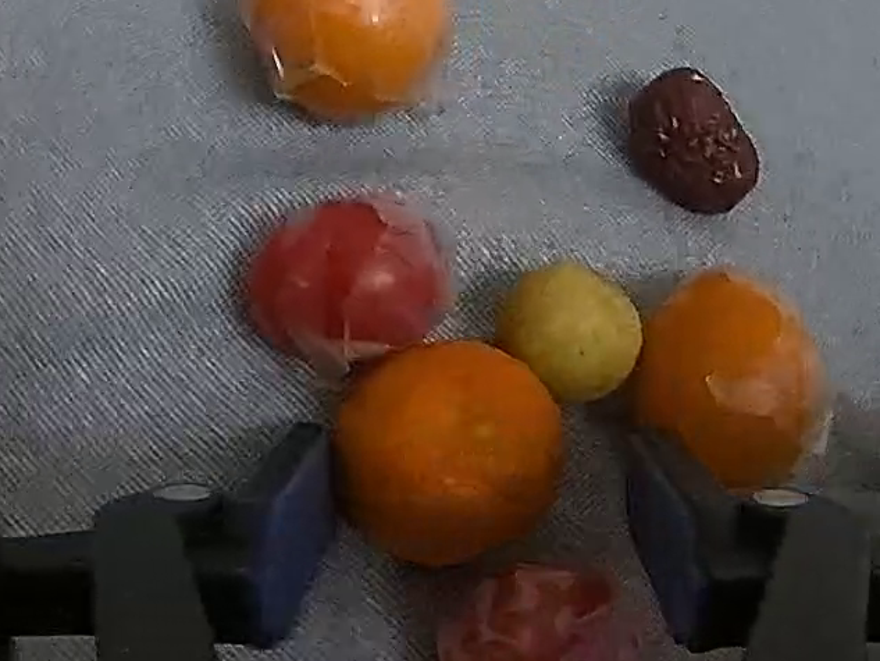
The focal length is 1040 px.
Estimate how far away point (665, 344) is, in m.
0.181
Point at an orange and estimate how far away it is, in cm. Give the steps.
Pixel: (451, 433)
Edge pixels: (435, 342), (465, 560)
Size in the image = sqrt((465 - 435)^2 + (560 - 342)^2) = 220 px
Actual size: about 3.5 cm
Depth = focal length * actual size / size in the image = 1040 * 3.5 / 220 = 16.5 cm
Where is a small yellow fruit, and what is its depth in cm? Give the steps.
Pixel: (567, 320)
Edge pixels: (519, 280), (624, 377)
Size in the image = sqrt((624 - 519)^2 + (377 - 280)^2) = 143 px
Actual size: about 2.6 cm
Depth = focal length * actual size / size in the image = 1040 * 2.6 / 143 = 18.9 cm
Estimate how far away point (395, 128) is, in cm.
21.1
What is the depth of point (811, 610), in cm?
7.9
